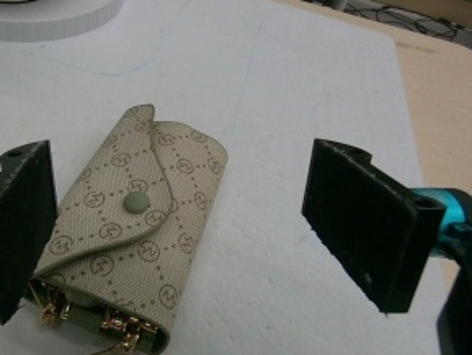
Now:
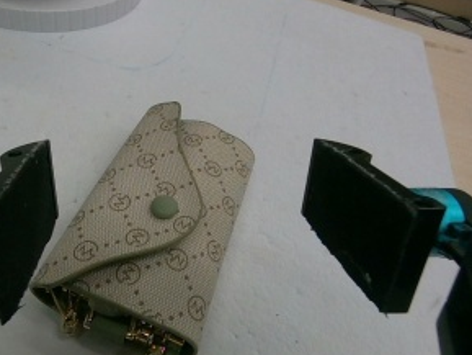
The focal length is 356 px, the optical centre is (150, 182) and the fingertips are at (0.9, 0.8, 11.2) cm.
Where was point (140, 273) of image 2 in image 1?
[113, 265]
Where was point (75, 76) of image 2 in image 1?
[56, 82]
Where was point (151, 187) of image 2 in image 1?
[124, 184]
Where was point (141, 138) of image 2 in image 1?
[116, 139]
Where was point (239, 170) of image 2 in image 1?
[211, 167]
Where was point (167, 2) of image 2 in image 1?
[146, 10]
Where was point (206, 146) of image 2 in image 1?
[179, 145]
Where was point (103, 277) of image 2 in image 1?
[78, 269]
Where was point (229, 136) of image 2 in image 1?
[202, 136]
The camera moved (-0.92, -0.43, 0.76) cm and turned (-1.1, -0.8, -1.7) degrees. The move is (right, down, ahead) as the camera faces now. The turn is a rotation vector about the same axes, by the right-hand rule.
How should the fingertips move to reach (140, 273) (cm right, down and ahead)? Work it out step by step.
In image 1: (113, 265)
Lens distortion: small
Corrected for the turn = (113, 265) rotated by (1.1, 0.8, 1.7) degrees = (116, 257)
Disparity in x = 116 − 140 = -24 px
Pixels from centre = 116 − 150 = -34 px
Depth = (focal length × move right − pixels from centre × move ahead) ÷ disparity = (356 × (-0.92) − (-34) × 0.76) ÷ (-24) = (-327.52 − (-25.84)) ÷ (-24) = -301.68 ÷ (-24) = 12.6 cm
Right of the camera = (x − centre x) × depth ÷ focal length = (140 − 150) × 12.6 ÷ 356 = -0.4 cm
Down from the camera = (y − centre y) × depth ÷ focal length = (273 − 182) × 12.6 ÷ 356 = 3.2 cm
From the fingertips = (right, down, depth) − fingertips = (-0.4, 3.2, 12.6) − (0.9, 0.8, 11.2) = (-1.3, 2.4, 1.4) cm
Between the fingers? no
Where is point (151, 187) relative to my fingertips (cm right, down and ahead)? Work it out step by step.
In image 1: (124, 184)
Lens distortion: small
Corrected for the turn = (124, 184) rotated by (1.1, 0.8, 1.7) degrees = (129, 176)
Disparity in x = 129 − 151 = -22 px
Pixels from centre = 129 − 150 = -21 px
Depth = (focal length × move right − pixels from centre × move ahead) ÷ disparity = (356 × (-0.92) − (-21) × 0.76) ÷ (-22) = (-327.52 − (-15.96)) ÷ (-22) = -311.56 ÷ (-22) = 14.2 cm
Right of the camera = (x − centre x) × depth ÷ focal length = (151 − 150) × 14.2 ÷ 356 = 0.0 cm
Down from the camera = (y − centre y) × depth ÷ focal length = (187 − 182) × 14.2 ÷ 356 = 0.2 cm
From the fingertips = (right, down, depth) − fingertips = (0.0, 0.2, 14.2) − (0.9, 0.8, 11.2) = (-0.9, -0.6, 3.0) cm
Between the fingers? no
